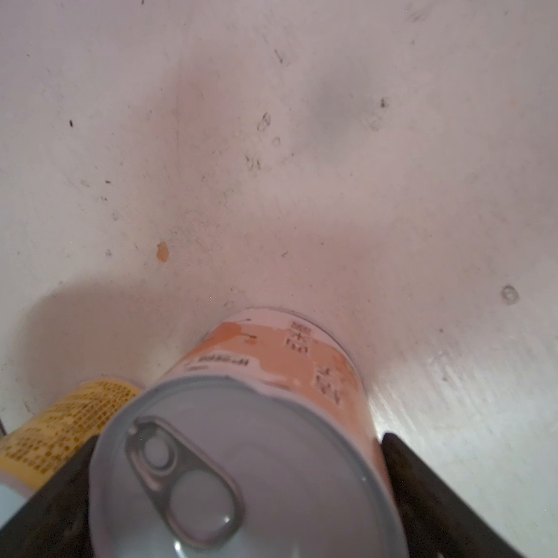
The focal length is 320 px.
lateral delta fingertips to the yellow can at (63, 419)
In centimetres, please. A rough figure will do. 6 centimetres to the left.
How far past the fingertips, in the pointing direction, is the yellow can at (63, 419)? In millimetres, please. 26 millimetres.
